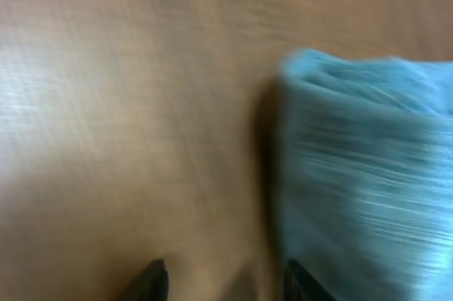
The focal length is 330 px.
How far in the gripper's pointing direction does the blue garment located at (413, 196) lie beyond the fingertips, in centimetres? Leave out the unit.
1.7
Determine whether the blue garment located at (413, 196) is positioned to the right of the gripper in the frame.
Yes
